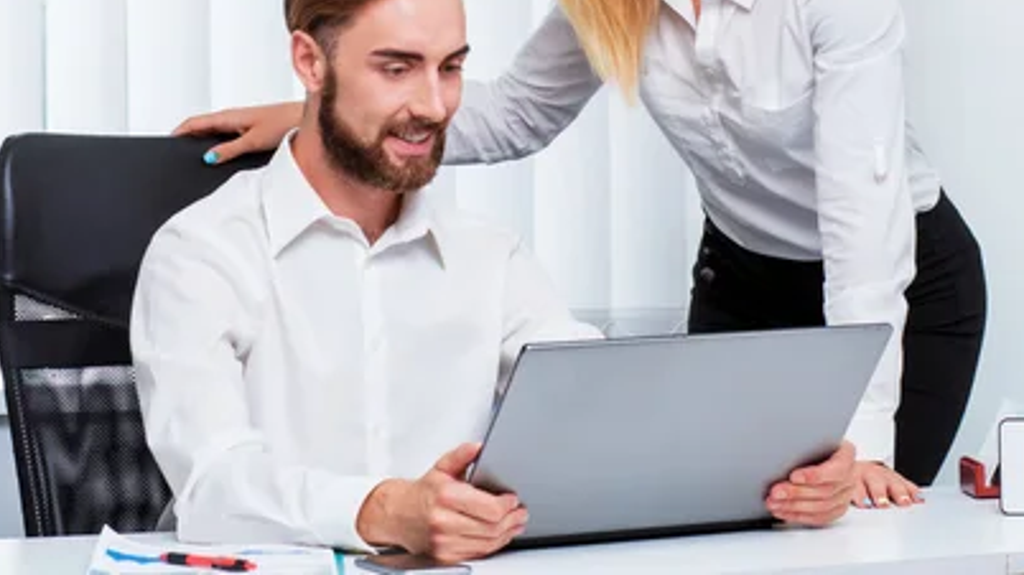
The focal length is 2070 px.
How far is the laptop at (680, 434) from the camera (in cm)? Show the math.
Edge pixels: (481, 445), (851, 421)
Real span ≈ 27.7 cm
Span in pixels = √((851 - 481)² + (445 - 421)²) = 371 px
Depth = focal length · real span / span in pixels = 2070 · 27.7 / 371 = 154.6 cm
